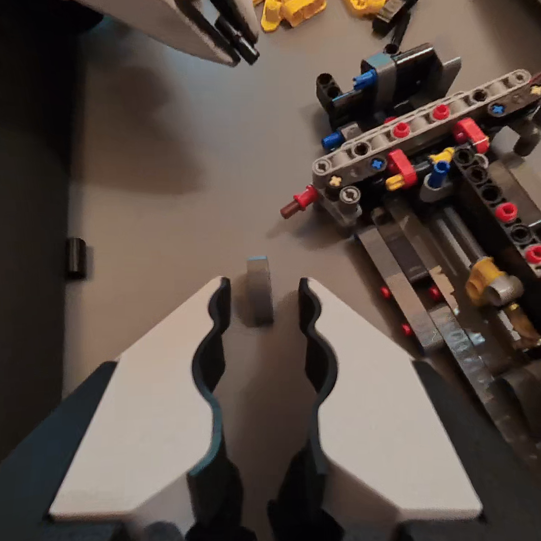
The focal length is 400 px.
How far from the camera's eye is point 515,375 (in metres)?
0.124

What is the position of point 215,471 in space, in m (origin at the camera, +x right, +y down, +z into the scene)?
(-0.010, 0.037, 0.068)

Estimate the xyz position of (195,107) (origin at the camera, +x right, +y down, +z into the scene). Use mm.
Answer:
(-37, -76, 204)

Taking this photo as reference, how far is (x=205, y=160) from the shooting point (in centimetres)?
19.0

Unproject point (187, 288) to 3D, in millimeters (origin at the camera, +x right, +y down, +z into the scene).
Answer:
(-35, 9, 164)

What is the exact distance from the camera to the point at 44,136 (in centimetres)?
18.6

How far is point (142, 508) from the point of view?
58 mm

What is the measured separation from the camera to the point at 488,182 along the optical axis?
0.442ft

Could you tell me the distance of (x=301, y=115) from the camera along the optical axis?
0.645 ft

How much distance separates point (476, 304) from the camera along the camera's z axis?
0.141 metres

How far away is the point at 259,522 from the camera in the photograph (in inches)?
4.89

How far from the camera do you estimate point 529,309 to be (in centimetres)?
12.7
